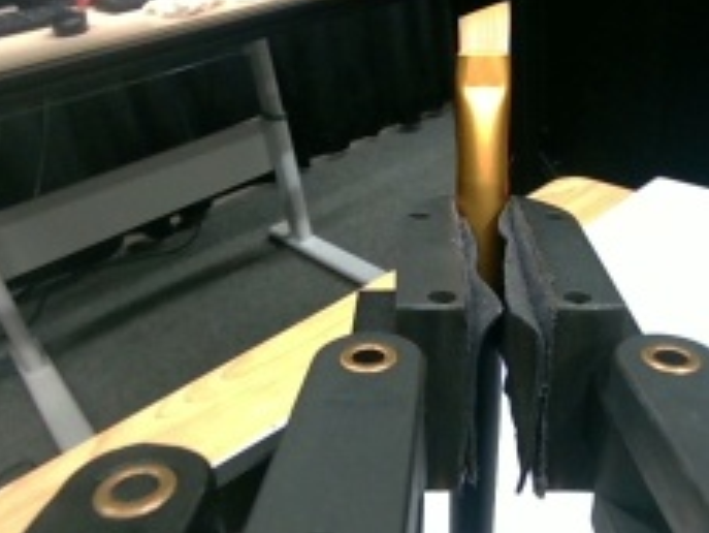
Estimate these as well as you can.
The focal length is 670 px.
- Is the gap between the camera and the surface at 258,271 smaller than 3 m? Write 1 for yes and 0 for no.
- 1
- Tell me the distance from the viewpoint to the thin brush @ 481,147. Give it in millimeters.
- 104 mm
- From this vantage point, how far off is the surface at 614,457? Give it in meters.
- 0.078 m
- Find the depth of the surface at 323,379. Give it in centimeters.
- 7.3 cm
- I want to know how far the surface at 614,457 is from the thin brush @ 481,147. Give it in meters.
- 0.050 m
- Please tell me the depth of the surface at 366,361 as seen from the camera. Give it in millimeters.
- 78 mm
